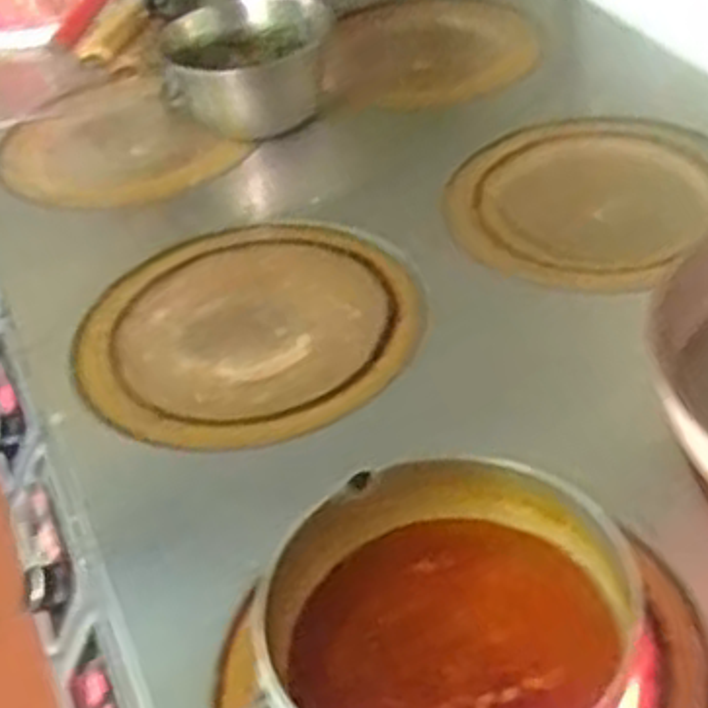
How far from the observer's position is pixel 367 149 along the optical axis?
46.10 inches

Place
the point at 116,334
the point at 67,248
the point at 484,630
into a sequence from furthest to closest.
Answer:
1. the point at 67,248
2. the point at 116,334
3. the point at 484,630

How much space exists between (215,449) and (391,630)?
0.817 ft

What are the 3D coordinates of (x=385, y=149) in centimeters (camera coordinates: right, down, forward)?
(3.1, -20.7, 117.0)

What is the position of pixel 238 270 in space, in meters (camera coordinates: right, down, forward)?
(-0.102, -0.075, 1.046)

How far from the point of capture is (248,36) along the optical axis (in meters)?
1.278

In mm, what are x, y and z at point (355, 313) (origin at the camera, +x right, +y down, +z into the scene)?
(2, -35, 988)

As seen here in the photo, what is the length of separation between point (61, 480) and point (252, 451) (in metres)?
0.151

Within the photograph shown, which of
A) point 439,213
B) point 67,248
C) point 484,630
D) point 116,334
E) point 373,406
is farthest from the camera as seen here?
point 67,248

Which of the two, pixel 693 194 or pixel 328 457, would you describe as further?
pixel 693 194

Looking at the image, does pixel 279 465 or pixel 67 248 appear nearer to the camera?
pixel 279 465

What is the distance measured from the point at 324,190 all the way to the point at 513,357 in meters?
0.345

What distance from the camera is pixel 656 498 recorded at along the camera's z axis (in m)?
0.909

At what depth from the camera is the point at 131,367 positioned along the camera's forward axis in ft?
3.153

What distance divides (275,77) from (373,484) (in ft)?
1.898

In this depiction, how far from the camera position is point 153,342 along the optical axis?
0.969 meters

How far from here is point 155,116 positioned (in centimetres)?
133.2

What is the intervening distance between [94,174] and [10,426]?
1.437ft

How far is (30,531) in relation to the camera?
938 millimetres

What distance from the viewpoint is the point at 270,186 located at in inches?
47.65

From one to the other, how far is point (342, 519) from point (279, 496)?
0.206 m

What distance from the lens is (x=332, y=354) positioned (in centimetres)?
94.3

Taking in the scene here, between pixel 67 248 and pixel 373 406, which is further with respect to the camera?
pixel 67 248
